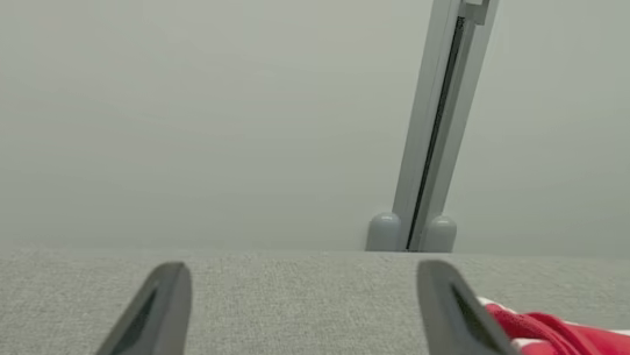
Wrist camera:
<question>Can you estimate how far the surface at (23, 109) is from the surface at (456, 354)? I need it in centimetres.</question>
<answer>63.2 cm</answer>
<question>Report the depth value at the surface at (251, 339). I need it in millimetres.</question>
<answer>271 mm</answer>
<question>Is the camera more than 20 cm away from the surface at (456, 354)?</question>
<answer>no</answer>
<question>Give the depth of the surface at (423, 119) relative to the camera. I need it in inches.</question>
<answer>26.6 in</answer>
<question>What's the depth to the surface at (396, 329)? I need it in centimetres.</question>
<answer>28.8 cm</answer>
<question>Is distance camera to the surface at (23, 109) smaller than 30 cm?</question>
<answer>no</answer>
